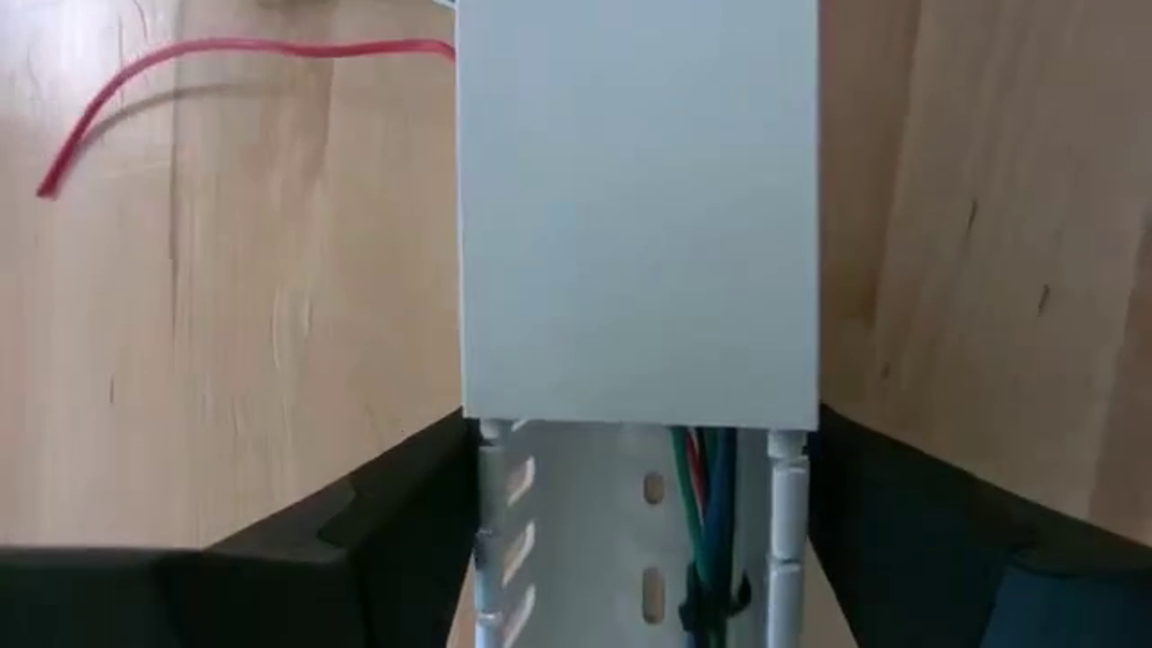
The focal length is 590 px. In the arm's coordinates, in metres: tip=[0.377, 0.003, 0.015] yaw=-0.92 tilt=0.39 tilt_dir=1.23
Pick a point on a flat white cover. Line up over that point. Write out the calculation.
Flat white cover: at (641, 206)
Spot straight below the gripper: (646, 414)
Error right in the image ≈ 0.004 m
Error up in the image ≈ 0.037 m
Image right, in the arm's axes = (cos(yaw), sin(yaw)) = (cos(-0.92), sin(-0.92)) = (0.606, -0.796)
Image up, in the arm's axes = (-sin(yaw), cos(yaw)) = (0.796, 0.606)
Move = error right * image right + error up * image up = 0.004 * (0.606, -0.796) + 0.037 * (0.796, 0.606) = (0.032, 0.019) m
New position = tip + move = (0.377, 0.003) + (0.032, 0.019) = (0.409, 0.022) m
Distance to move = sqrt(0.032^2 + 0.019^2) = 0.037 m
Already lined up (within 0.02 m)? 0.037 >= 0.02, so no
